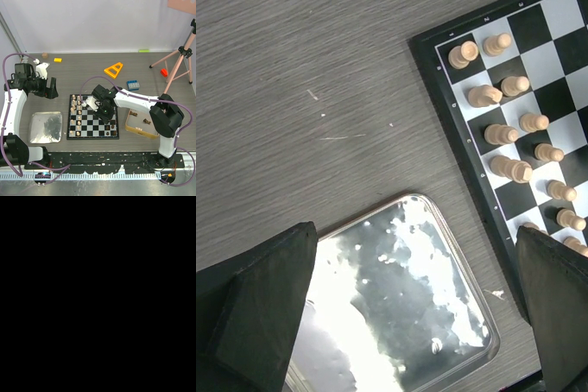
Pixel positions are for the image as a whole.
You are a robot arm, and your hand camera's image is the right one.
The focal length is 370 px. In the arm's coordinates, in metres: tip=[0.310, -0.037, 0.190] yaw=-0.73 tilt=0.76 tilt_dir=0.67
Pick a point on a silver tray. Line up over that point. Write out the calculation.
Silver tray: at (447, 238)
Where the gripper would land: (384, 182)
Error right in the image ≈ 0.057 m
Error up in the image ≈ -0.051 m
Image right, in the arm's axes = (cos(yaw), sin(yaw)) = (cos(-0.73), sin(-0.73)) = (0.745, -0.667)
Image up, in the arm's axes = (-sin(yaw), cos(yaw)) = (0.667, 0.745)
Move = error right × image right + error up × image up = 0.057 × (0.745, -0.667) + (-0.051) × (0.667, 0.745) = (0.008, -0.076) m
Goal = tip + move = (0.310, -0.037) + (0.008, -0.076) = (0.318, -0.113) m
Length of the move = √(0.008² + (-0.076)²) = 0.076 m
Already lined up (within 0.02 m)? 0.076 ≥ 0.02, so no
